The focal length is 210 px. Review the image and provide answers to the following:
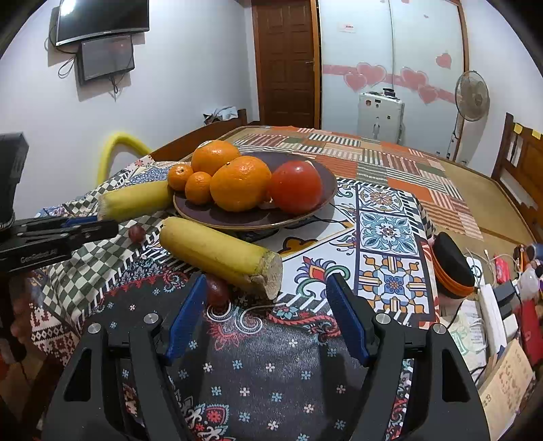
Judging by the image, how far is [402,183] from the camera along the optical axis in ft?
2.17

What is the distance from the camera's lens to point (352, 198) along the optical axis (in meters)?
0.25

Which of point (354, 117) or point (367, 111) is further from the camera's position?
point (354, 117)

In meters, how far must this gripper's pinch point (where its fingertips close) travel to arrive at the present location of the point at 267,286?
0.002

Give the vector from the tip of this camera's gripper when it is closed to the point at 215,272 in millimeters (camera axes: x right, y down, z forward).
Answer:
(-36, -4, 12)

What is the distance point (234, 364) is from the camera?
0.11m

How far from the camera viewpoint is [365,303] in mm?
83

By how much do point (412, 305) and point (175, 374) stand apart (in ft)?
0.58

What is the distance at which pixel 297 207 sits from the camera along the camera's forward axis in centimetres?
17.8

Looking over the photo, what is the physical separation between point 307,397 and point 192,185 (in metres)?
0.21

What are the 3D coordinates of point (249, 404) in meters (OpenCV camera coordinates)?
(-0.009, 0.102, 0.088)

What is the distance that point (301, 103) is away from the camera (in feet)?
7.67

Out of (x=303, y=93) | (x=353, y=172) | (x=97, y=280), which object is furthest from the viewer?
(x=303, y=93)

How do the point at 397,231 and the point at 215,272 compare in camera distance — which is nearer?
the point at 215,272

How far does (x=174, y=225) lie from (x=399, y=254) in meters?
0.21

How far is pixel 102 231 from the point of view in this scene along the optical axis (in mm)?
152

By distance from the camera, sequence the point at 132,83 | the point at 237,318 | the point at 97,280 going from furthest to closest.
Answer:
the point at 132,83, the point at 97,280, the point at 237,318

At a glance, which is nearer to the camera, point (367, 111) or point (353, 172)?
point (353, 172)

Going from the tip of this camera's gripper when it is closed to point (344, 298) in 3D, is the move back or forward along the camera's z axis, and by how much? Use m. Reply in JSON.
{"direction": "back", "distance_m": 0.040}

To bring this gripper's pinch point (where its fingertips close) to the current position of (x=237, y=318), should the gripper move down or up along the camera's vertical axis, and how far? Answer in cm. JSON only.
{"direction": "down", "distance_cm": 2.8}

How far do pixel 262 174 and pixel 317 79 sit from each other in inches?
78.46

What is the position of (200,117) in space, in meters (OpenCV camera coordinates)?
(-0.619, -1.032, 1.753)

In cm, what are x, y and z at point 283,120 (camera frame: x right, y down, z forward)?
(24.7, -142.7, 259.1)

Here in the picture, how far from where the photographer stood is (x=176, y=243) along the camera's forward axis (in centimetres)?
15.7

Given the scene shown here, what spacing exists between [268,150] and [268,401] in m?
0.95

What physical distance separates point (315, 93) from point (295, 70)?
2.554 feet

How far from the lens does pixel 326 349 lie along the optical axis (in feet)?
0.38
